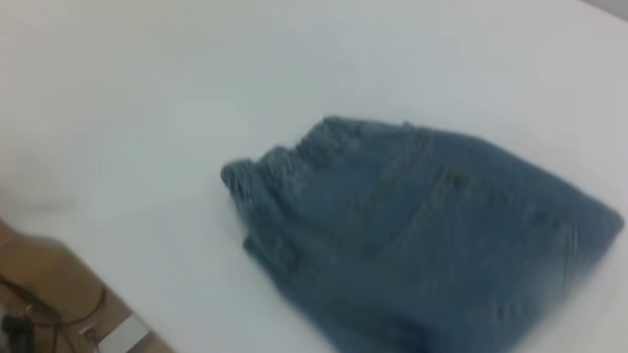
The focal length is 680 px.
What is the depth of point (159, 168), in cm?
69.4
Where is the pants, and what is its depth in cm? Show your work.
Position in the image: (438, 244)
Opposite edges: (318, 123), (527, 331)
Apparent size = sqrt((527 - 318)^2 + (331 - 123)^2) = 295 px
Real size: about 25.2 cm
Distance from the camera = focal length * real size / apparent size = 680 * 25.2 / 295 = 58.1 cm
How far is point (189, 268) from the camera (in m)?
0.621
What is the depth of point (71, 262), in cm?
66.8
